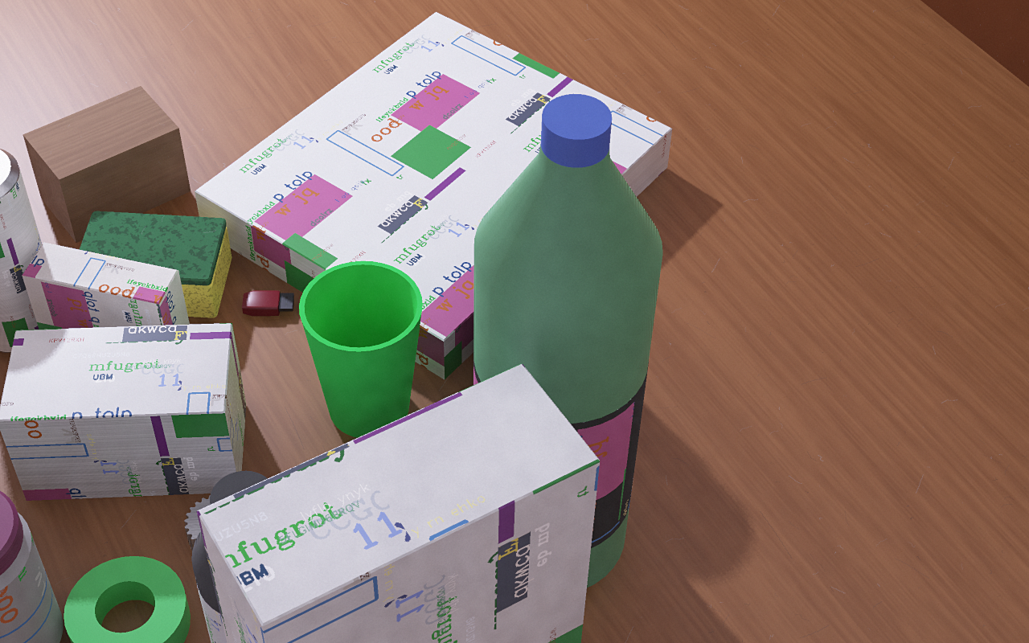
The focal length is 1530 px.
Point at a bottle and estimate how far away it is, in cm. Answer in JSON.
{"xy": [574, 298], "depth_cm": 67.8}
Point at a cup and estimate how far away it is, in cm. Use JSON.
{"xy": [363, 321], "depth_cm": 92.2}
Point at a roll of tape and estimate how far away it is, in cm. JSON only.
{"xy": [123, 587], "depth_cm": 83.6}
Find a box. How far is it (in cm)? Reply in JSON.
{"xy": [410, 171], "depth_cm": 102.9}
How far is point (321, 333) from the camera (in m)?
0.91
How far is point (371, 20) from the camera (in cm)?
120.1
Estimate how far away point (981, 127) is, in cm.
113.0
